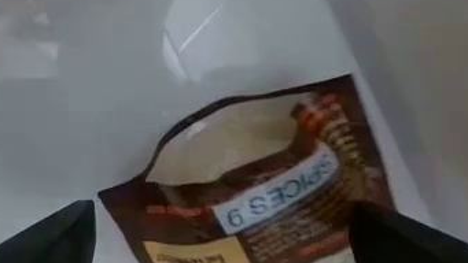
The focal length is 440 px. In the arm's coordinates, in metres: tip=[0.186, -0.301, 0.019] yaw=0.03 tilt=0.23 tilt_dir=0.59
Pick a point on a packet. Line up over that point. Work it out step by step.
Packet: pixel (265, 252)
Going straight down, the gripper lands at: (222, 216)
Gap right in the image ≈ 0.012 m
Gap up in the image ≈ -0.010 m
Image right, in the arm's axes = (cos(yaw), sin(yaw)) = (cos(0.03), sin(0.03)) = (1.000, 0.030)
Image up, in the arm's axes = (-sin(yaw), cos(yaw)) = (-0.030, 1.000)
Move = gap right × image right + gap up × image up = 0.012 × (1.000, 0.030) + (-0.010) × (-0.030, 1.000) = (0.012, -0.010) m
Target = tip + move = (0.186, -0.301) + (0.012, -0.010) = (0.198, -0.311) m
Length of the move = √(0.012² + (-0.010)²) = 0.016 m
Lined up before the move (within 0.02 m)? 0.016 < 0.02, so yes
